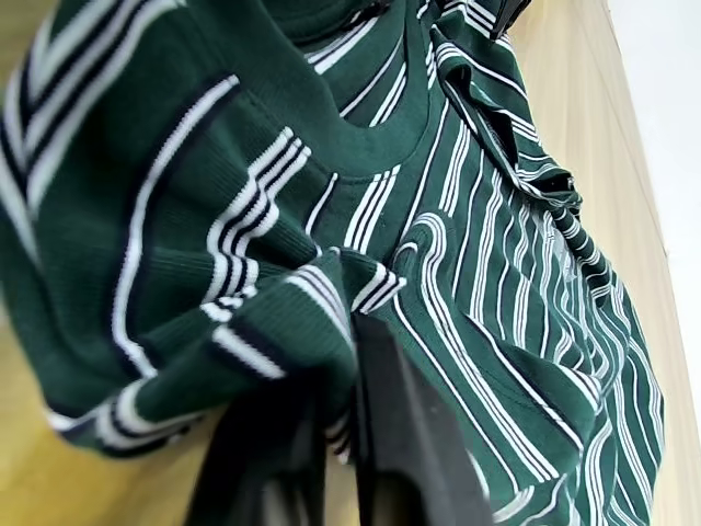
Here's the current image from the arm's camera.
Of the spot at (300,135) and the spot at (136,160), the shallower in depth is the spot at (136,160).
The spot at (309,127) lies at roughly 4.1 inches from the camera.
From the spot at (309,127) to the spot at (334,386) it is 3.2 inches.
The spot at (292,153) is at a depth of 3.9 inches.
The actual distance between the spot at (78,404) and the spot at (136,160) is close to 2.1 inches.
